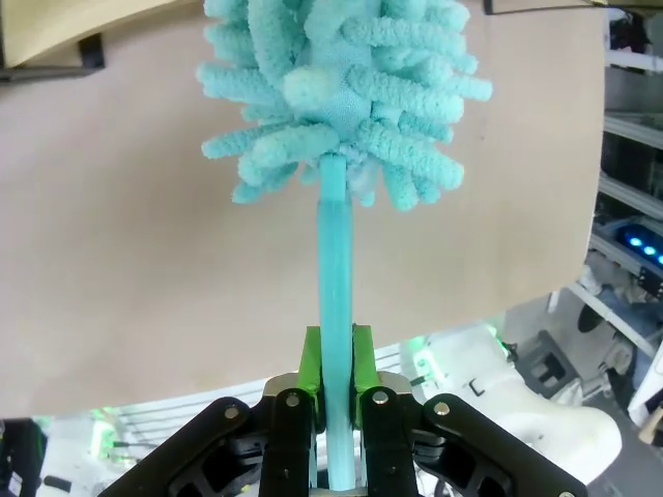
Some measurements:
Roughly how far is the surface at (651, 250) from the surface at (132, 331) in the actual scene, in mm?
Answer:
2135 mm
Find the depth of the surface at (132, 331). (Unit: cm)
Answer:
40.2 cm
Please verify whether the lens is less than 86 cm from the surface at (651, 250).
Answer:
no
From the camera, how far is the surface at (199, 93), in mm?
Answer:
308 mm
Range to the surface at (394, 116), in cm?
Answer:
9.9 cm
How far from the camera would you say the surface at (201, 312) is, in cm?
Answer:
41.1 cm
